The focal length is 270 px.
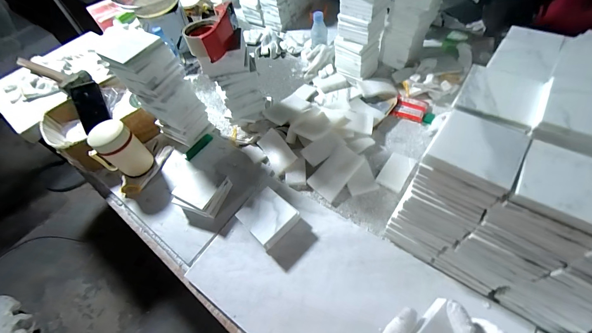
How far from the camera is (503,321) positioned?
0.478 metres

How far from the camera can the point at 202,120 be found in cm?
75.8

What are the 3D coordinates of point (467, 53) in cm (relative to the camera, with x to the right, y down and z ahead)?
(50.3, -33.1, 78.1)

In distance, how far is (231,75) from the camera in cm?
64.5

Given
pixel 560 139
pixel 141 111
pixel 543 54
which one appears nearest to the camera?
pixel 560 139

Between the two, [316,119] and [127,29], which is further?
[127,29]

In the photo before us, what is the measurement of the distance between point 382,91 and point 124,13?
0.967 metres

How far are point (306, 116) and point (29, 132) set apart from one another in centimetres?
81.9

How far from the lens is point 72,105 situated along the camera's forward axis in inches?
30.00

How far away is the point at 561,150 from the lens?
1.114ft

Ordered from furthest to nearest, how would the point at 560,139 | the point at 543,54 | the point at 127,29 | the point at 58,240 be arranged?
1. the point at 58,240
2. the point at 127,29
3. the point at 543,54
4. the point at 560,139

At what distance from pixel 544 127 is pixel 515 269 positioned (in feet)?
0.692

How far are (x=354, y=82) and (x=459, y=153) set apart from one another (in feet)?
1.831

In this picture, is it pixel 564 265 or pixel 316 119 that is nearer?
pixel 564 265

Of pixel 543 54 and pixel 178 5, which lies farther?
pixel 178 5

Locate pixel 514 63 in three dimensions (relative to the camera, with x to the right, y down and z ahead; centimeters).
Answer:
(42.2, -20.0, 51.7)

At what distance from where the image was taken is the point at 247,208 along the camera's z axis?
2.011 feet

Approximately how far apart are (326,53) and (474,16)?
2.218 ft

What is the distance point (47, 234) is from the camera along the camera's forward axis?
4.857 feet

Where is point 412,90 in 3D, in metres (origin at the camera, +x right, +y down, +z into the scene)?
(0.347, -0.225, 0.794)

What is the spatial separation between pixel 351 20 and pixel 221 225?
644 millimetres

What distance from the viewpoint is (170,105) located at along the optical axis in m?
0.640

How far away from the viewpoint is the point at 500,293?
48.6cm
